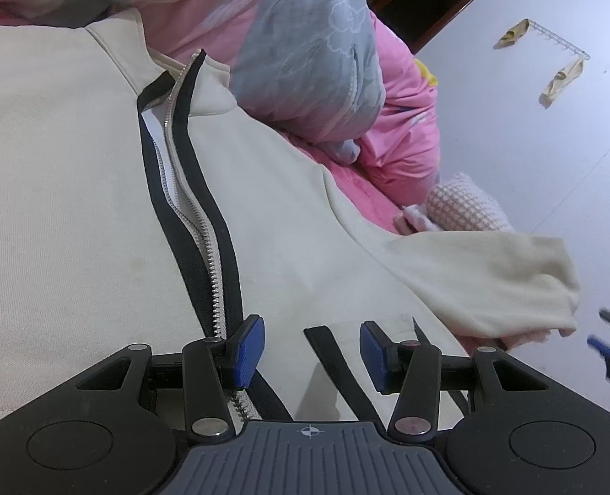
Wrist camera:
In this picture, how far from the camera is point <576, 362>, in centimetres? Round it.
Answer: 94 centimetres.
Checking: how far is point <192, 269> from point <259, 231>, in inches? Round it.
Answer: 3 inches.
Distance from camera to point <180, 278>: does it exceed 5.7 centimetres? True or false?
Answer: True.
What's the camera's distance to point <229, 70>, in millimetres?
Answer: 335 millimetres.
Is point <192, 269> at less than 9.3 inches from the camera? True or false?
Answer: True.
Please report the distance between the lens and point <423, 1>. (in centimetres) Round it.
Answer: 185 centimetres.
